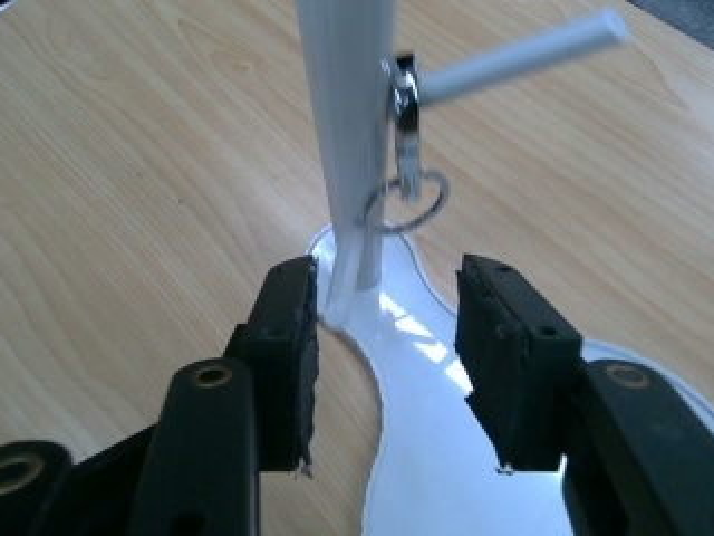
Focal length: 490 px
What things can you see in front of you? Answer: A white stand with a post and peg, a metal ring with a clasp, a wood-grain surface, and black gripper jaws.
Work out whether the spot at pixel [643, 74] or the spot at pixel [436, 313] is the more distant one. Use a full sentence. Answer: Comparing the spot at pixel [643, 74] with the spot at pixel [436, 313], the object at greater depth is the spot at pixel [643, 74].
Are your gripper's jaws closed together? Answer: No, they are open.
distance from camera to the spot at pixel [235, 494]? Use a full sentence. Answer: From the lens, the spot at pixel [235, 494] is about 0.050 m away.
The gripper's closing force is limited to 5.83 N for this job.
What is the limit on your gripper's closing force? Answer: My closing force is limited to 5.83 N.
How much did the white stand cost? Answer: I can't tell from the photo.
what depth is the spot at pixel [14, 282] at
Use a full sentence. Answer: Looking through the camera, the spot at pixel [14, 282] is about 0.258 m away.
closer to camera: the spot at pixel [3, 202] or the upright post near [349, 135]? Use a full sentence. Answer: From the camera's viewpoint, the closer of the spot at pixel [3, 202] and the upright post near [349, 135] is the upright post near [349, 135].
